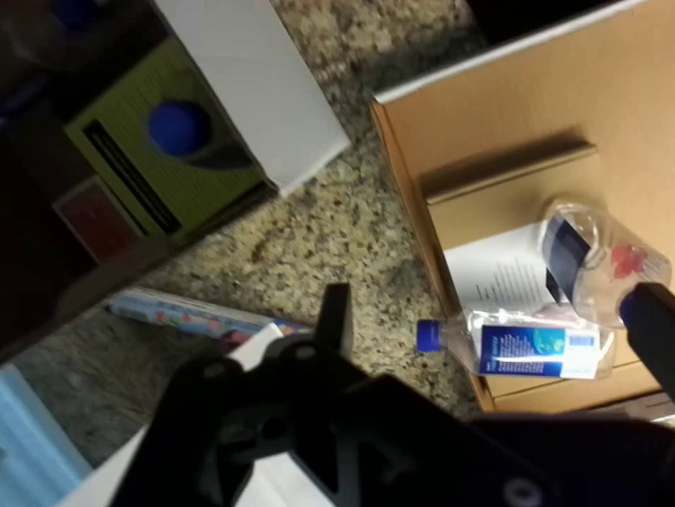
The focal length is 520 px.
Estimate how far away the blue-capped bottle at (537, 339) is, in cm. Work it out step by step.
True size ≈ 18.2 cm
Edge pixels: (417, 335), (614, 343)
Size in the image = √((614 - 417)² + (343 - 335)²) = 197 px
Distance from the camera = focal length × true size / size in the image = 520 × 18.2 / 197 = 48.0 cm
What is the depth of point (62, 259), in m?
0.516
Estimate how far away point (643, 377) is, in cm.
56.7
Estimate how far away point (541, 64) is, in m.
0.465
